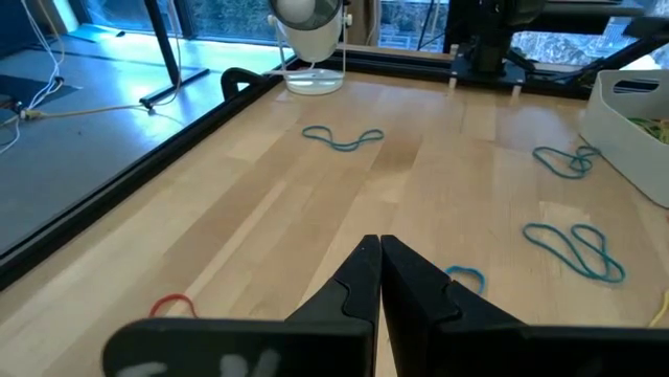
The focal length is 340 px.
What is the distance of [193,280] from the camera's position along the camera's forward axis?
28.7 centimetres

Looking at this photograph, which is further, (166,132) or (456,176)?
(166,132)

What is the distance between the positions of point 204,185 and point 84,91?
335.2 cm

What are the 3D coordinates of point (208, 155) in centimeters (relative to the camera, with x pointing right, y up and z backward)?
(-16.9, 4.8, -44.4)

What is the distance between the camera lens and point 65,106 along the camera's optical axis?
2.673m

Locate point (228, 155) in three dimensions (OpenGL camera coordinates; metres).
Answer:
(-0.143, 0.048, -0.443)

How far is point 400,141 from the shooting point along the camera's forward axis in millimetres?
464

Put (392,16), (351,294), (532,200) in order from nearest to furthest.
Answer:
(351,294) < (532,200) < (392,16)

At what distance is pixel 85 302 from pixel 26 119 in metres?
3.128

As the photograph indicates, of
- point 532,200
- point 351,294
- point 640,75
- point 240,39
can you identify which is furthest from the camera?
point 240,39

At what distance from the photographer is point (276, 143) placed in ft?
1.520

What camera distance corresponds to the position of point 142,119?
2455mm

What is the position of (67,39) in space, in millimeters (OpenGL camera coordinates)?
(-3377, 1910, -4188)

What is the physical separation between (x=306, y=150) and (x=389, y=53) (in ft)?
1.272

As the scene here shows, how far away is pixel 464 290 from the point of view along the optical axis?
0.069m

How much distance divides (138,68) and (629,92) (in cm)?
390.6

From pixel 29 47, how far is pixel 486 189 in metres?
5.101

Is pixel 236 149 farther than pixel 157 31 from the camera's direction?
No

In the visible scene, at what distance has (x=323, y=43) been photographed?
55.7cm

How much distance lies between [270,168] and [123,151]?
2.126 meters

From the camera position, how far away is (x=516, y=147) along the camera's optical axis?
44.9 cm

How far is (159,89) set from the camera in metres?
2.925

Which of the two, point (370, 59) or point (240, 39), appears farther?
point (240, 39)
